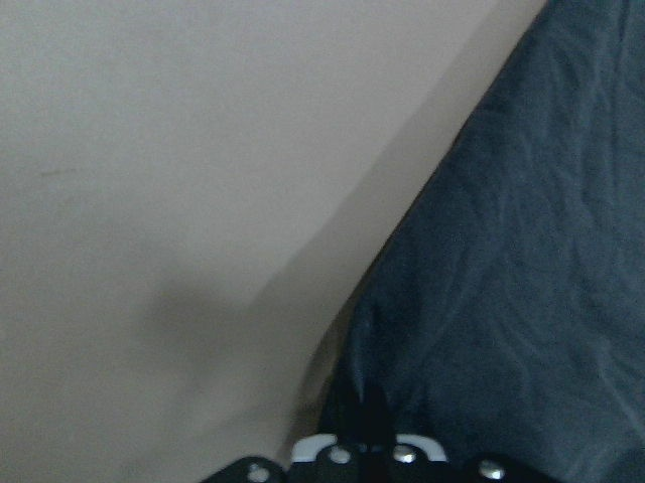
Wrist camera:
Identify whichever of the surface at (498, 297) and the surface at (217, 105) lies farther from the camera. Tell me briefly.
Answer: That's the surface at (498, 297).
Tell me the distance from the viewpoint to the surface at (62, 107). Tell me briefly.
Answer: About 13.0 cm from the camera.
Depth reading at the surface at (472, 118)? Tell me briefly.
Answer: 18.3 cm.
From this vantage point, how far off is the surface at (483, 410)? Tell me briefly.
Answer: Maybe 17.8 cm.
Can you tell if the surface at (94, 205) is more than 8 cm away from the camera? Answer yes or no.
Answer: Yes.
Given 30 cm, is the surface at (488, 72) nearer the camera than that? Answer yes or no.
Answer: Yes.
